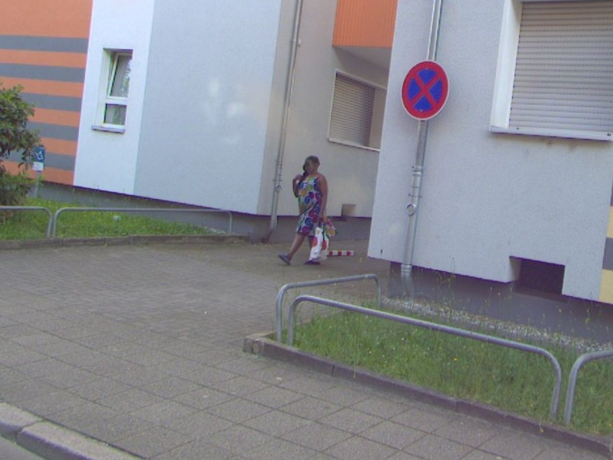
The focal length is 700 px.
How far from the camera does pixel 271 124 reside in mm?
12150

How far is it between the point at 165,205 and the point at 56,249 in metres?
3.84

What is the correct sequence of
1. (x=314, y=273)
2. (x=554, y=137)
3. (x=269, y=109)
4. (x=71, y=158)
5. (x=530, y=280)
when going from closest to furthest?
(x=554, y=137) → (x=530, y=280) → (x=314, y=273) → (x=269, y=109) → (x=71, y=158)

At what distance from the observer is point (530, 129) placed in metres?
6.73

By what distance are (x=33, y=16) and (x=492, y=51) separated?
11768 millimetres

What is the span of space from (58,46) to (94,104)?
1.60 m

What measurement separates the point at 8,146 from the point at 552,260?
7.37m

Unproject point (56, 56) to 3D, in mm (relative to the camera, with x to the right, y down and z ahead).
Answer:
(-4921, -3392, 15085)

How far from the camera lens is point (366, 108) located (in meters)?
15.2

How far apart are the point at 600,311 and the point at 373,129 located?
982 centimetres

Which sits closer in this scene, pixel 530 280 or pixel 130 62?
pixel 530 280

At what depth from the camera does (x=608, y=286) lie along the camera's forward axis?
5.93 m

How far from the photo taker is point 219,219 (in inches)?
507

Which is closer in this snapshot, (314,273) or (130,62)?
(314,273)

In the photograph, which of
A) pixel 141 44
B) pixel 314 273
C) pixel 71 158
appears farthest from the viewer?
pixel 71 158

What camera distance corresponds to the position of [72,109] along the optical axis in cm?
1485

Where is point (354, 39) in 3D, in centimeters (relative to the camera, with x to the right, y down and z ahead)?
(92, -342, 1295)

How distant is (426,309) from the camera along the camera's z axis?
23.2ft

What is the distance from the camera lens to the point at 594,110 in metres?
6.30

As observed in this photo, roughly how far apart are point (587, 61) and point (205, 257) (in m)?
6.05

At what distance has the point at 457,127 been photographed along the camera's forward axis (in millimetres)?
6915

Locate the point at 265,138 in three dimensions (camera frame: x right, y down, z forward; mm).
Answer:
(-646, -1511, 12108)

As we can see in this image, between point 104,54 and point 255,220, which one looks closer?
point 255,220
